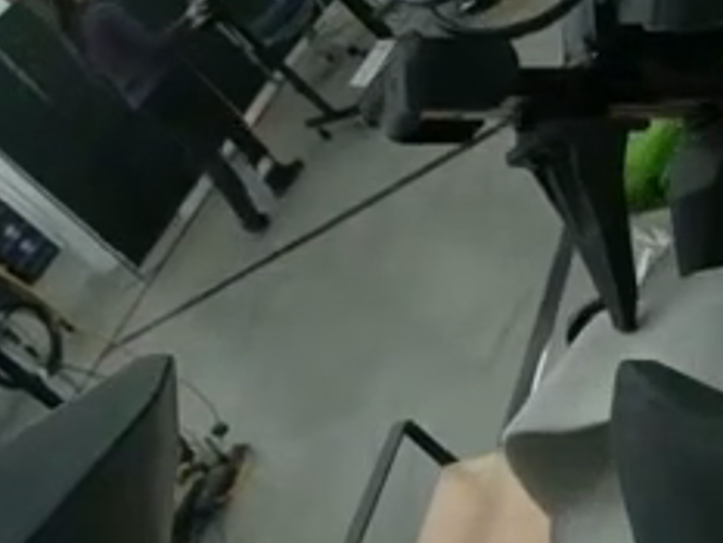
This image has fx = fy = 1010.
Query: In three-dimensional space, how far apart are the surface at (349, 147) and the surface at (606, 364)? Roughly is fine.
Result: About 14 feet.
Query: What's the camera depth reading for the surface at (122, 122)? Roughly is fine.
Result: About 16 feet.
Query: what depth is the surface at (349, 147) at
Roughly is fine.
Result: About 15 feet.
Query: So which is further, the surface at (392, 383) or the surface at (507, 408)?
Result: The surface at (392, 383).
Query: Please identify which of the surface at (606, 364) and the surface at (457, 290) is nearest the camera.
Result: The surface at (606, 364).
